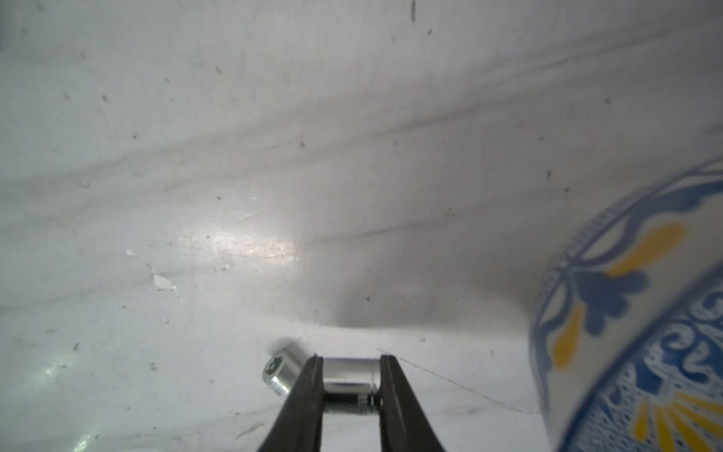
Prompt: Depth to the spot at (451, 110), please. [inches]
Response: about 3.1 inches

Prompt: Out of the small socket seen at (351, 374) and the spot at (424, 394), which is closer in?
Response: the small socket seen at (351, 374)

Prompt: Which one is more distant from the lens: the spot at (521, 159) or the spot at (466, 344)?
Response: the spot at (466, 344)

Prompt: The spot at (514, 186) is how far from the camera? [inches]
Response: about 3.5 inches

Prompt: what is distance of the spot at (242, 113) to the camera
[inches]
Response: about 3.2 inches

